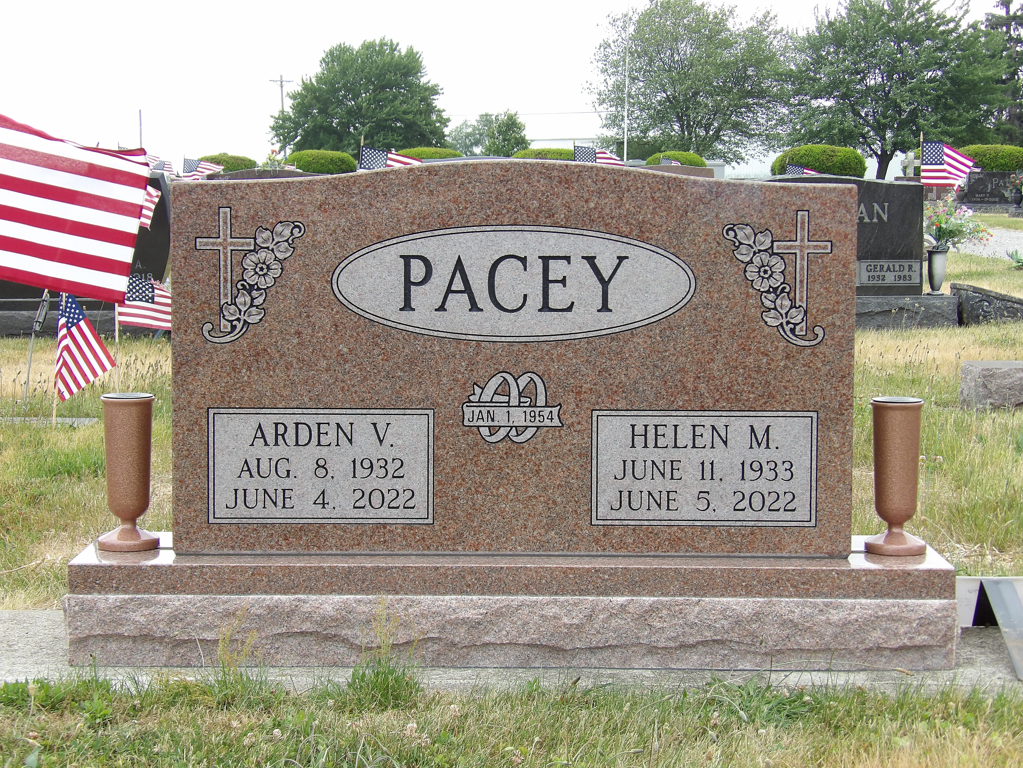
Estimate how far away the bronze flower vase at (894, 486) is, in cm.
344.1
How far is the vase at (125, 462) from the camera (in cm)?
347.8
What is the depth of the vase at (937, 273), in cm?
1071.0
